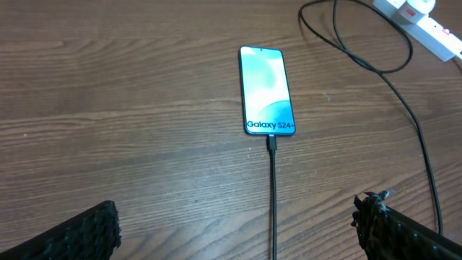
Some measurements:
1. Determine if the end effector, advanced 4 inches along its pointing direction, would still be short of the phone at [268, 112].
yes
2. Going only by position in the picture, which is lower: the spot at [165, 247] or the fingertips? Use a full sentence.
The spot at [165, 247] is lower in the picture.
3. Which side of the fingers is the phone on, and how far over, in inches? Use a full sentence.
Measured sideways from the fingers, the position of the phone is 2 inches to the right.
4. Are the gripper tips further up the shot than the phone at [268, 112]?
No.
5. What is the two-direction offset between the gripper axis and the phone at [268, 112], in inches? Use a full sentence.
To center the phone at [268, 112] on the tool axis, the gripper moves 2 inches to the right and 2 inches down.
